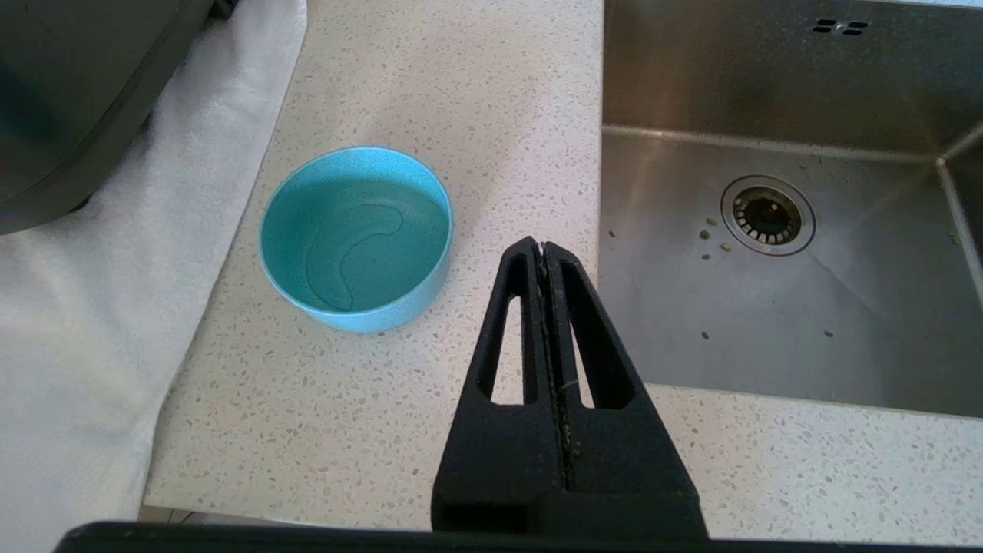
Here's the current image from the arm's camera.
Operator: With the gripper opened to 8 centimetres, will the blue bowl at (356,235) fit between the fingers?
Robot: No
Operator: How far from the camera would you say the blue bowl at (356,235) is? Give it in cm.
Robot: 33.9 centimetres
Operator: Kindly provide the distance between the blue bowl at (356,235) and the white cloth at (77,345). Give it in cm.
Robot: 18.6 centimetres
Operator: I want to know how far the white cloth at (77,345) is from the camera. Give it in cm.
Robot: 31.1 centimetres
